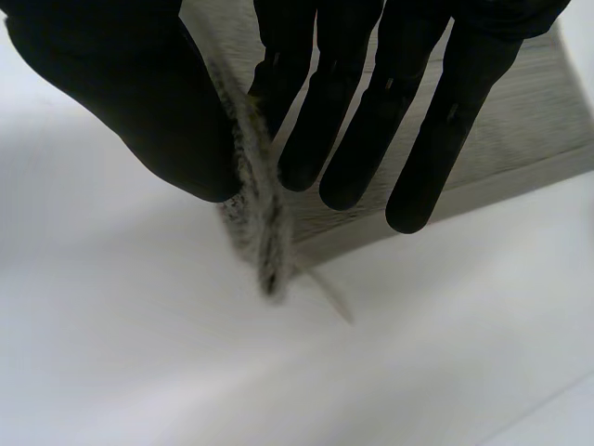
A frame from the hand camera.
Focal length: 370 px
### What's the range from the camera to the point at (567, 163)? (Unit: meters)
0.274

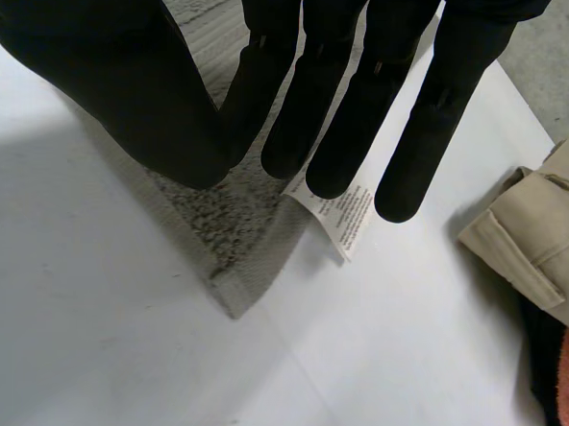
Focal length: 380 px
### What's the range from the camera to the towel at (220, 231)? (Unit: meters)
0.142

